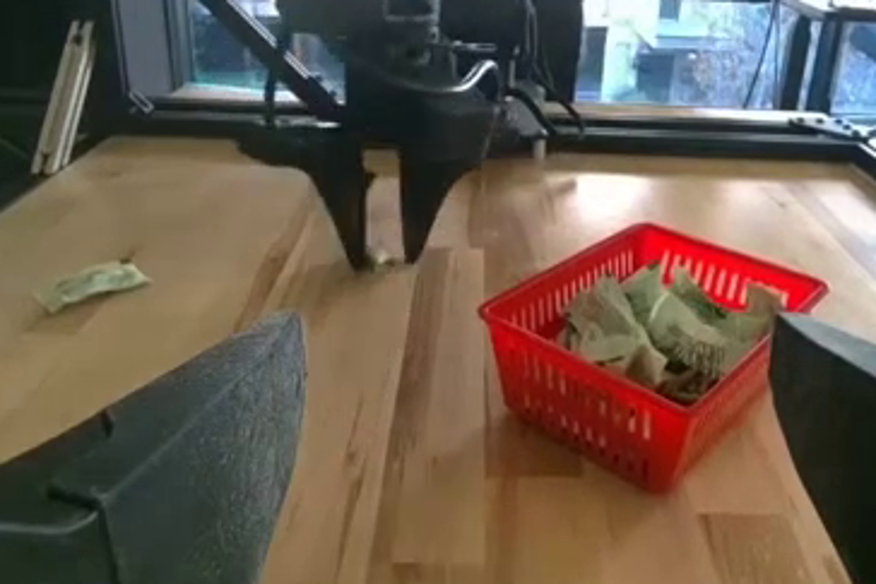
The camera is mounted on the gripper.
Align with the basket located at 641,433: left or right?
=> Right, no doubt.
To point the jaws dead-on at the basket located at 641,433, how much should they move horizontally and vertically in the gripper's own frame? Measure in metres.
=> Shift 0.056 m right and 0.141 m down.
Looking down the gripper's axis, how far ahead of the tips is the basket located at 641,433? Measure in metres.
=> Roughly 0.169 m ahead of the tips.
